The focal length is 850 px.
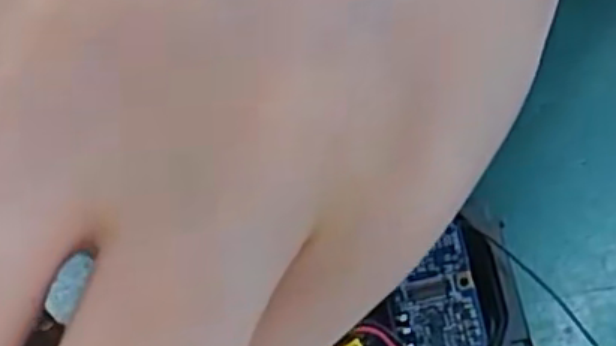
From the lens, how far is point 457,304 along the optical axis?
125mm

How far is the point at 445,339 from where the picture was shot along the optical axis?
0.405 feet

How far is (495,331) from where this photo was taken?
12.3cm

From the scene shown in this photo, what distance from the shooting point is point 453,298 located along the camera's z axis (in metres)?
0.126

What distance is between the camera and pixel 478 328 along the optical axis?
12.2 centimetres
